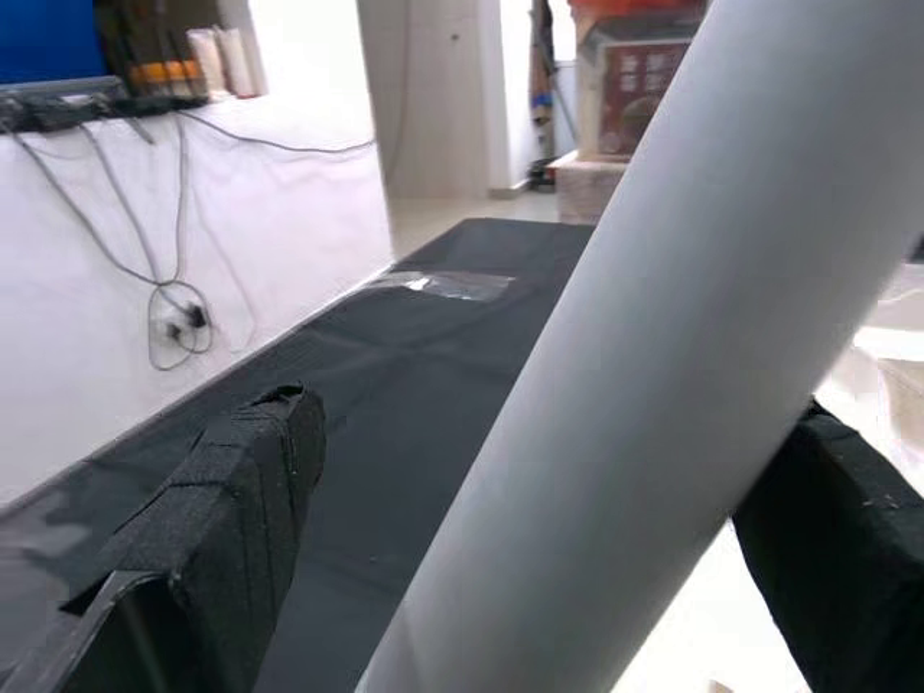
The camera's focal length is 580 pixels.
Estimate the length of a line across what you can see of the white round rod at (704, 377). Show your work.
Actual span ≈ 3.3 cm
Endpoints: (561, 303), (791, 423)
Apparent span = √((791 - 561)² + (423 - 303)²) = 259 px
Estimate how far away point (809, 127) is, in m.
0.065
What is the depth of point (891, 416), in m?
0.309
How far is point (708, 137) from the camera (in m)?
0.071
